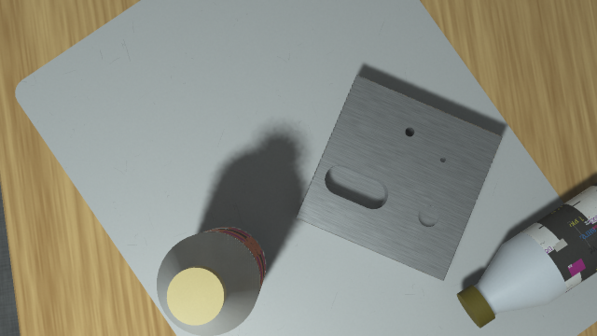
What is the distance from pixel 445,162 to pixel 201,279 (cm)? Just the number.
24.0
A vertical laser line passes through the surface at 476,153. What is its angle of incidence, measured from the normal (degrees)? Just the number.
0
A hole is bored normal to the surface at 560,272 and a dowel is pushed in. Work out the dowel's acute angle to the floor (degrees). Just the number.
78
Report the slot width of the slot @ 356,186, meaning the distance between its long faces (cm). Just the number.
2.3
